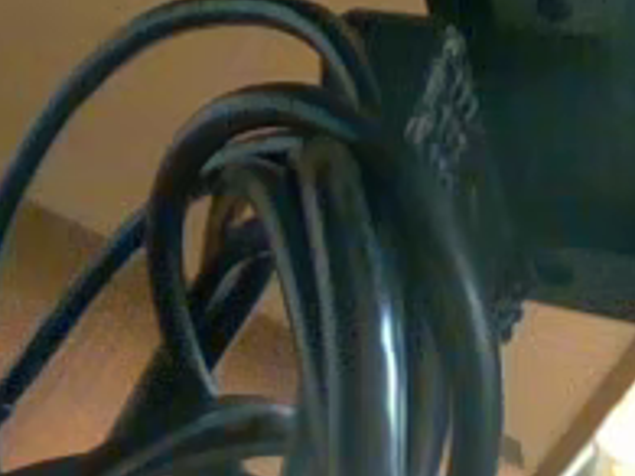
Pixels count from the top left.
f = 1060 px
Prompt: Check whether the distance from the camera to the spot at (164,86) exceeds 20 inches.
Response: Yes

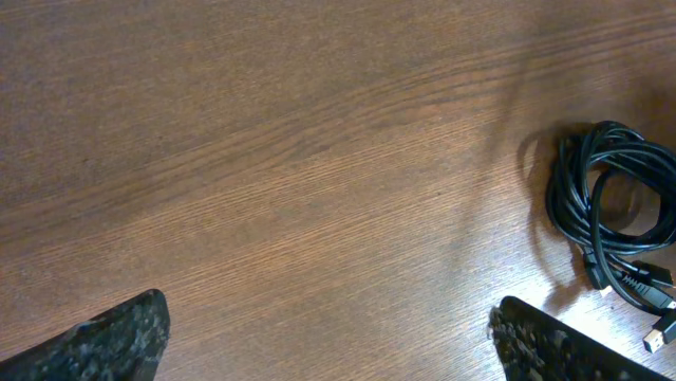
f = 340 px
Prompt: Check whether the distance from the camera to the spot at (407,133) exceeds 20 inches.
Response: No

